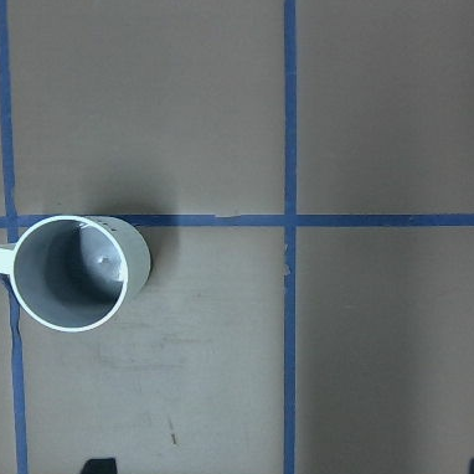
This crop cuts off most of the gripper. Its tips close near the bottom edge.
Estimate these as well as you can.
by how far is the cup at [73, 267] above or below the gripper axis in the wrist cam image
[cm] 2.1 cm up in the tool frame.
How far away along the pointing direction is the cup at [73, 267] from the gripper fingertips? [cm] It's 34.3 cm.
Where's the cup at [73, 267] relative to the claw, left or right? Should be left.
